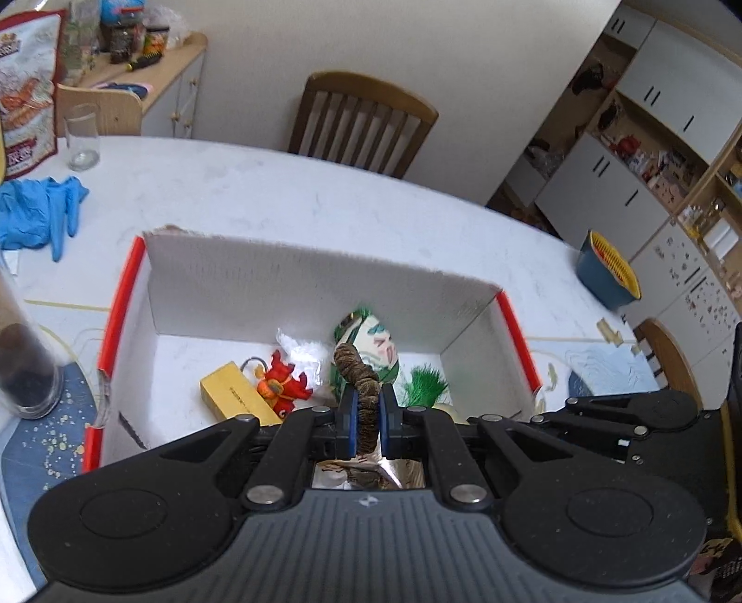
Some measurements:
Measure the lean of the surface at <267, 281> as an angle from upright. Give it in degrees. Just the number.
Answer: 5
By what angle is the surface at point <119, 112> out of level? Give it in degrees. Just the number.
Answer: 88
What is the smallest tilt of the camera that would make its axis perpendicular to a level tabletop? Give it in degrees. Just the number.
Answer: 45
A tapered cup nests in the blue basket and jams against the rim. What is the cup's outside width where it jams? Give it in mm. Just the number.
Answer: 165
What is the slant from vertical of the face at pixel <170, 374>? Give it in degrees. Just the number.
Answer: 89
